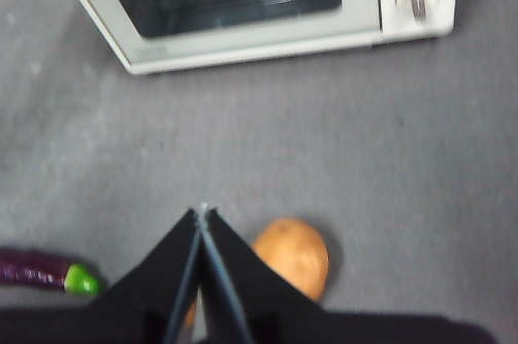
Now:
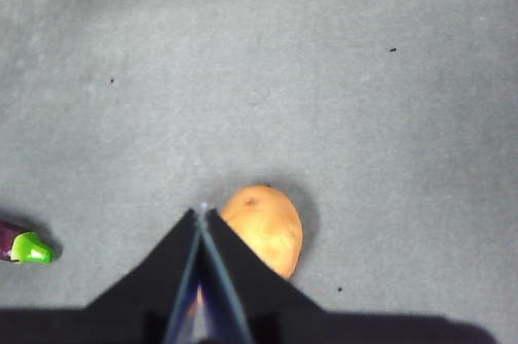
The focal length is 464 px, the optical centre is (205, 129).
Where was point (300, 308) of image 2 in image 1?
on the gripper
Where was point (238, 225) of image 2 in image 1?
[273, 245]
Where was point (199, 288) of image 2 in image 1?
on the gripper
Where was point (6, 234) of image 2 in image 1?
[62, 265]
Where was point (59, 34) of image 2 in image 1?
[120, 112]
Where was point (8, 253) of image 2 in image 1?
[61, 282]
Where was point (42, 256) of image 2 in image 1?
[91, 288]
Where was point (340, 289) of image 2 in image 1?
hidden
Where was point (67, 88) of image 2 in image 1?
[123, 152]
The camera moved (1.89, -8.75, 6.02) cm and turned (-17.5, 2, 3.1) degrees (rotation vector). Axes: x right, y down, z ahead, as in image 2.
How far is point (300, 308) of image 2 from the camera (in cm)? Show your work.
Match in image 1: it moves with the camera, so can't triangulate
Depth by eye ~ 8.0 cm
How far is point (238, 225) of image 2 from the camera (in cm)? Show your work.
Match in image 1: (273, 245)
Lens distortion: small
Corrected for the turn = (273, 245) rotated by (17.5, -2, -3.1) degrees = (257, 98)
Parallax in y = 98 - 225 = -127 px
Pixels from centre = 98 - 129 = -31 px
Depth = (focal length * move down - pixels from centre * move ahead) / parallax = (464 * (-8.75) - (-31) * 6.02) / (-127) = (-4060 - (-186.62)) / (-127) = -3873.38 / (-127) = 30.5 cm
